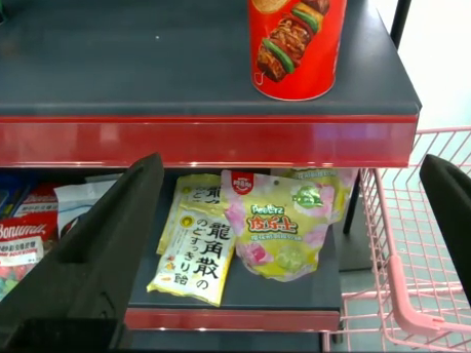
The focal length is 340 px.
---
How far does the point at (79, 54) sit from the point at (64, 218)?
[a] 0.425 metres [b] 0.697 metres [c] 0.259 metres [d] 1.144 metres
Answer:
a
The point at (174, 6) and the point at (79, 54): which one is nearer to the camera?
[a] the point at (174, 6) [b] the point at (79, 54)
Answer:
b
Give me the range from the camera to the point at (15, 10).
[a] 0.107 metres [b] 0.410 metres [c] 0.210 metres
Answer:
b
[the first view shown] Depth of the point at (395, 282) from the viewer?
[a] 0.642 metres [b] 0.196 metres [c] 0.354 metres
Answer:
c
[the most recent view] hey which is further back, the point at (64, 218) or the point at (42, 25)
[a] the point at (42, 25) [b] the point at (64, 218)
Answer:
b
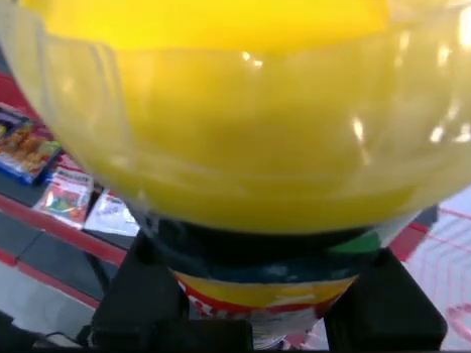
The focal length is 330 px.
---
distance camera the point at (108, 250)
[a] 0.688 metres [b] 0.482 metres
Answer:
a
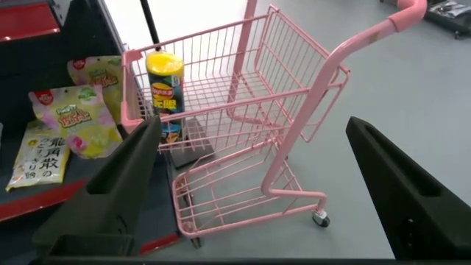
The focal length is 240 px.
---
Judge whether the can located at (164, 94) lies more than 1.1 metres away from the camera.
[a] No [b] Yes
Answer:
a
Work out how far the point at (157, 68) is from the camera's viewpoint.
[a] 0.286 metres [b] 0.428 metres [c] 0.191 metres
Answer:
b
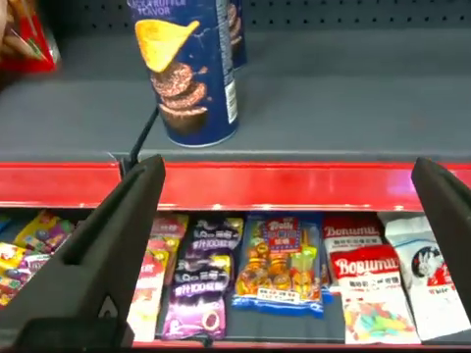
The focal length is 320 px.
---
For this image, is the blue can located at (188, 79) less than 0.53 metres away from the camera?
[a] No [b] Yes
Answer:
b
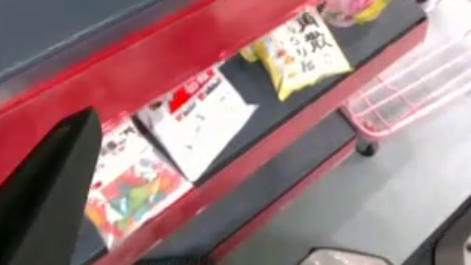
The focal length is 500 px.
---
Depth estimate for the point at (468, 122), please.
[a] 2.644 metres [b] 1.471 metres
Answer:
b
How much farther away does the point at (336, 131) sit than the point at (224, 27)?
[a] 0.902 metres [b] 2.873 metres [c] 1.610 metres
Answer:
a
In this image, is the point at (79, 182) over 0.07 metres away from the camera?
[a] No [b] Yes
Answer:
b
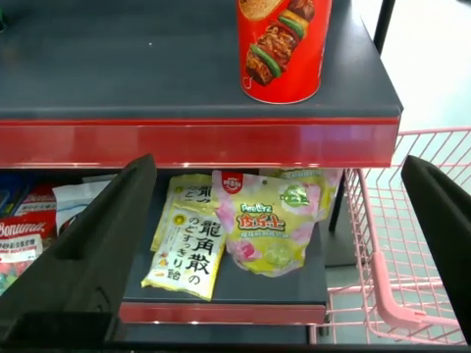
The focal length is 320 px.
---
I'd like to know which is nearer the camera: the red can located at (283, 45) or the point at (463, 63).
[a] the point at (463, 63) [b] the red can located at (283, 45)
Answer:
b
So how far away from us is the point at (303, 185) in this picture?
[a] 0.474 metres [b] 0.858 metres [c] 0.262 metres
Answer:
a
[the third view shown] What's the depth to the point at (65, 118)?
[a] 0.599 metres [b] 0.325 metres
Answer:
a
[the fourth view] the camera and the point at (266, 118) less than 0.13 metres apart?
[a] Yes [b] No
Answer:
b
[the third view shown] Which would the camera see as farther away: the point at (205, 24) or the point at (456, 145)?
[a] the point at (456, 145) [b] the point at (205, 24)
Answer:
b
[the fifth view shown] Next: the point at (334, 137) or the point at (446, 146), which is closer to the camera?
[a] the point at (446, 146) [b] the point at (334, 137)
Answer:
b
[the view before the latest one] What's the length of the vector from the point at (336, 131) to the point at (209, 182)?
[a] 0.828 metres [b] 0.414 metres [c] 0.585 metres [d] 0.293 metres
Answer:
c
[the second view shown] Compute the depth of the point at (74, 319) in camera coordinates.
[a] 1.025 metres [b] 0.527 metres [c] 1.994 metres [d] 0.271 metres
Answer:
a
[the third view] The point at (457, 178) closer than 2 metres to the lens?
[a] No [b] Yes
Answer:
b
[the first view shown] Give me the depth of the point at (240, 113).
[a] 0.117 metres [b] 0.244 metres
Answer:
b
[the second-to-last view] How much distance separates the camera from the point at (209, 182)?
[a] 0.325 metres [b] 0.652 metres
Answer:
b
